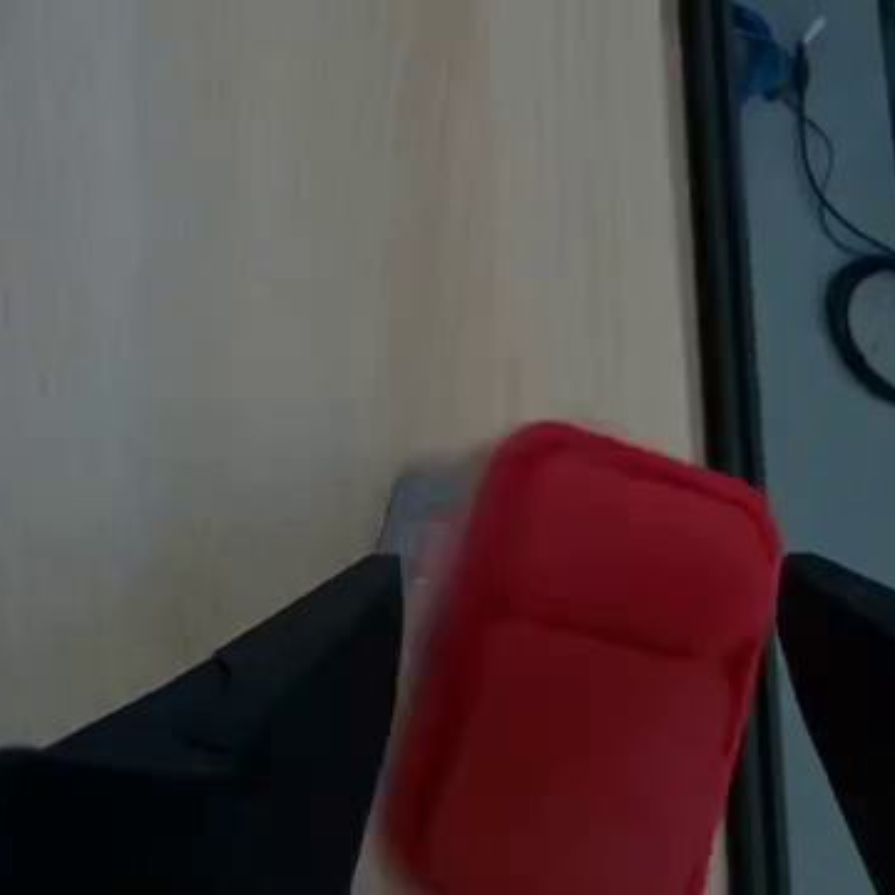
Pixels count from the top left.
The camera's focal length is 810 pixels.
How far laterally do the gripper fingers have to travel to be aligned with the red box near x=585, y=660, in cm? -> Left by 0.3cm.
